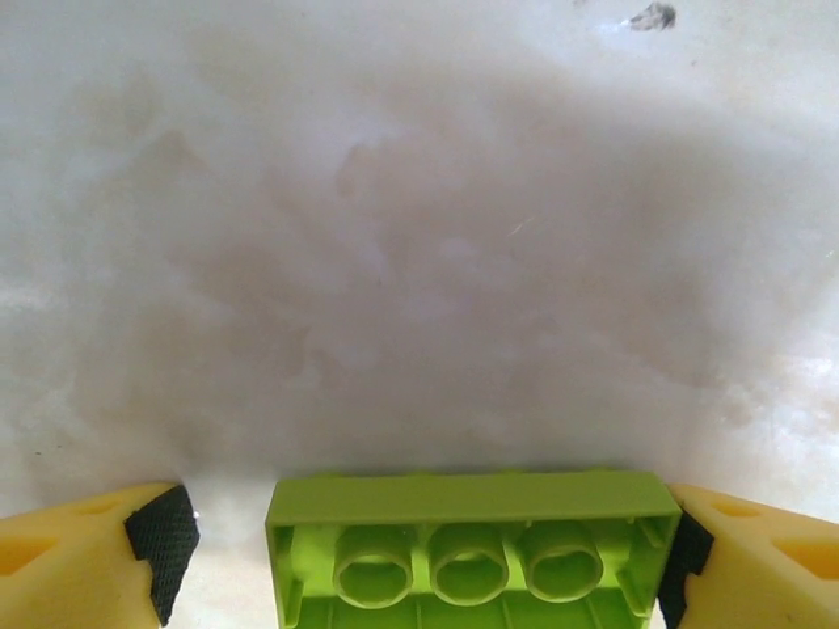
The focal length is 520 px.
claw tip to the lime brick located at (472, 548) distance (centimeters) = 1.6
